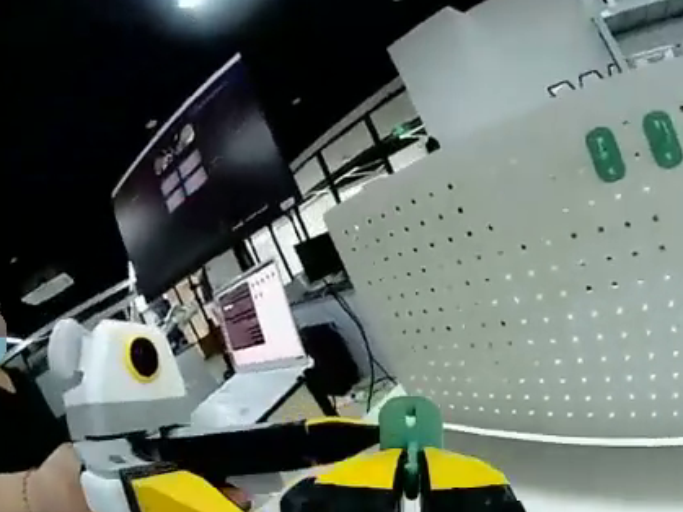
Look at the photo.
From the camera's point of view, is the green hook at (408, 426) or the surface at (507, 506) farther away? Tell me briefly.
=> The green hook at (408, 426), by depth.
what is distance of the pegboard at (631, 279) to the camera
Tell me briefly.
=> 21.2 cm.
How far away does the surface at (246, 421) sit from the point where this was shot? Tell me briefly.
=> 58.6 cm.
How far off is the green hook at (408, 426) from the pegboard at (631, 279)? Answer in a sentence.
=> My estimate is 23.9 cm.
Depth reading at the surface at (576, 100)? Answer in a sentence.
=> The depth is 20.3 cm.
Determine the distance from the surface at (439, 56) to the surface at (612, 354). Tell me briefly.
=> Around 291.1 cm.
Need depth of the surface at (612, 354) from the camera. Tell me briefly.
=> Estimated at 24.1 cm.
